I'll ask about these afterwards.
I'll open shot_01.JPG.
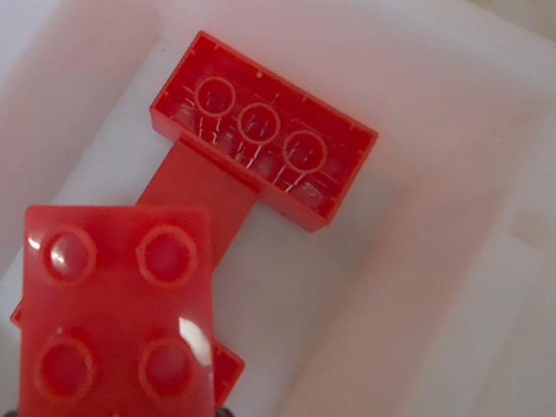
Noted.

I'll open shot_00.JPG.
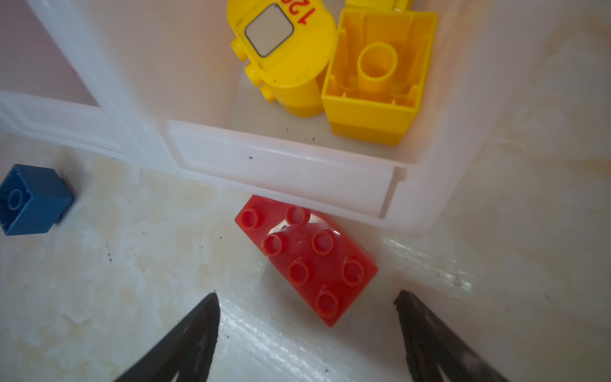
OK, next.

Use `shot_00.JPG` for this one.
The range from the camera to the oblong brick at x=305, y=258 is 3.7 inches.
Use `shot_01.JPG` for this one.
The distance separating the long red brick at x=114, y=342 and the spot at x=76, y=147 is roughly 4.4 inches.
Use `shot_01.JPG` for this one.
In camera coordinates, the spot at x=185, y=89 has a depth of 6.4 inches.
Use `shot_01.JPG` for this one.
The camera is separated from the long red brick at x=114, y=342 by 3.0 inches.
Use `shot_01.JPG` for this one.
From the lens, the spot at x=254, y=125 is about 6.5 inches away.
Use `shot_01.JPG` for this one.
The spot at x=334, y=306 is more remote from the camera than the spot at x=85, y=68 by 1.5 inches.
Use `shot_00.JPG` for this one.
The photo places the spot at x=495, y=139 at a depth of 3.9 inches.
